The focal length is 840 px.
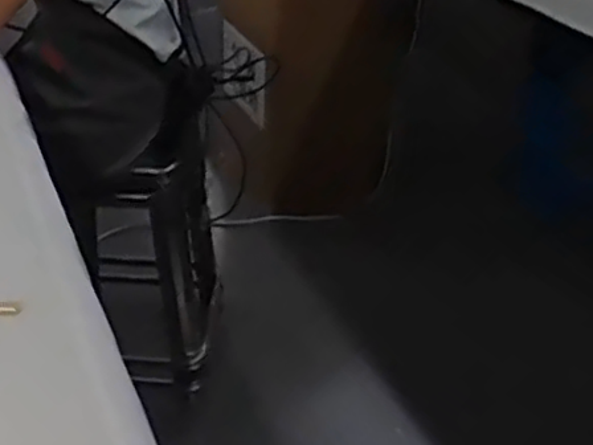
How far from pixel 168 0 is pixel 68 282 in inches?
28.74

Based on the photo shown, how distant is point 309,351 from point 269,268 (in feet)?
0.70

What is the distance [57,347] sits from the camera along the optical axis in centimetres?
61.7

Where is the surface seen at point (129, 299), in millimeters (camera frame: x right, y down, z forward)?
(-386, 176, 1884)

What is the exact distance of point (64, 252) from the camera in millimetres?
726

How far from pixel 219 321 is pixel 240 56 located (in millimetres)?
593

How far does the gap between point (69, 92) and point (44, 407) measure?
858 mm

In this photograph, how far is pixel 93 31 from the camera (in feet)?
4.37

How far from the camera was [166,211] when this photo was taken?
154.7 cm

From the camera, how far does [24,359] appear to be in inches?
23.76

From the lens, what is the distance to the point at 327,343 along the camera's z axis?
6.437 ft

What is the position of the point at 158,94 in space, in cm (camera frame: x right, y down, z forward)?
(-23.6, -21.3, 140.6)

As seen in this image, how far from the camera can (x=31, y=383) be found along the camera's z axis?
1.924 ft

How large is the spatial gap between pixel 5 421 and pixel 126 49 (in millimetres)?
891

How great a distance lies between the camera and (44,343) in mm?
618

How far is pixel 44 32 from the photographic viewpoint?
135.5cm

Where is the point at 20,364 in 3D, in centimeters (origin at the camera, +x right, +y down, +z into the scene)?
(-20.6, 10.6, 59.9)

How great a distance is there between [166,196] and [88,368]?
94.6cm
